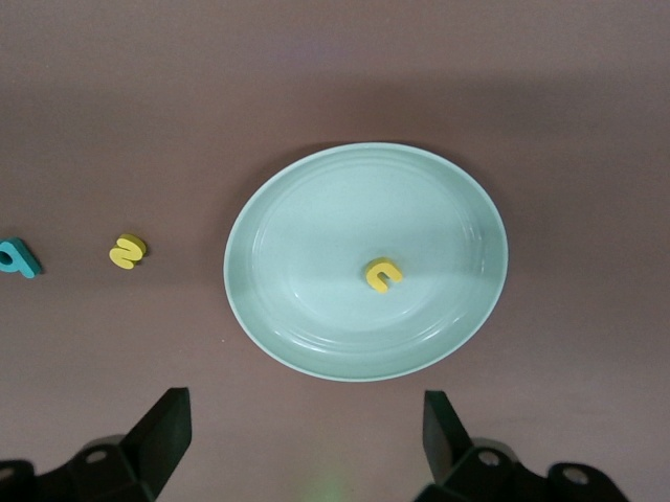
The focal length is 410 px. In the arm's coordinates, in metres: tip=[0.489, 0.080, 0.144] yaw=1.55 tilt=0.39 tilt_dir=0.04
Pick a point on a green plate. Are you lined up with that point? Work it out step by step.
Green plate: pixel (315, 219)
Going straight down, the gripper lands at: (315, 239)
Gap right in the image ≈ 0.001 m
Gap up in the image ≈ 0.016 m
Image right, in the arm's axes = (cos(yaw), sin(yaw)) = (cos(1.55), sin(1.55)) = (0.021, 1.000)
Image up, in the arm's axes = (-sin(yaw), cos(yaw)) = (-1.000, 0.021)
Move = gap right · image right + gap up · image up = 0.001 · (0.021, 1.000) + 0.016 · (-1.000, 0.021) = (-0.016, 0.001) m
Goal = tip + move = (0.489, 0.080) + (-0.016, 0.001) = (0.473, 0.081) m
Distance to move = √((-0.016)² + 0.001²) = 0.016 m
Lined up (within 0.02 m)? 0.016 < 0.02, so yes
